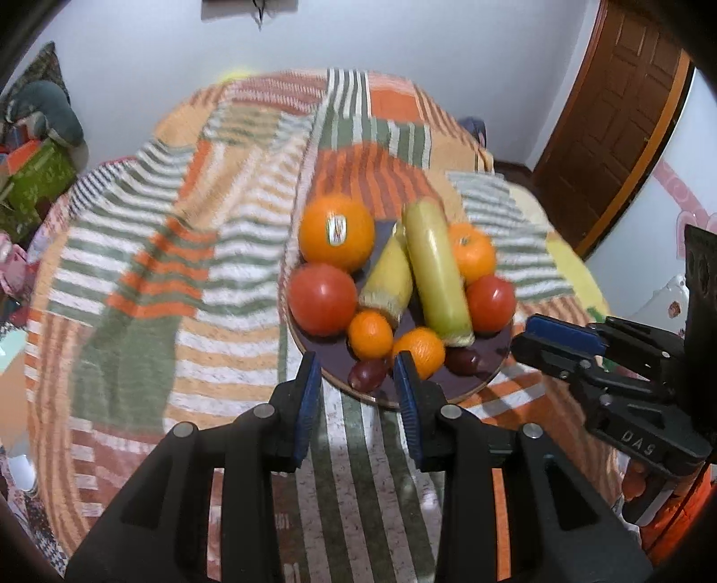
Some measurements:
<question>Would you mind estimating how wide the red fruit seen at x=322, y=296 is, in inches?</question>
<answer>Looks like 1.8 in.</answer>
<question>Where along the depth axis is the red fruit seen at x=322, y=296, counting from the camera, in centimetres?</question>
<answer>It's roughly 17.1 cm from the lens.</answer>
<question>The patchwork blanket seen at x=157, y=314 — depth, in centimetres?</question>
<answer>That's 18.4 cm.</answer>
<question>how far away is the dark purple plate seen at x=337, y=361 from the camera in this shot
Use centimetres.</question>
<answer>Somewhere near 18.2 cm.</answer>
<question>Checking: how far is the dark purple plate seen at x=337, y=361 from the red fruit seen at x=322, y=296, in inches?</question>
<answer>Straight line: 1.8 in.</answer>
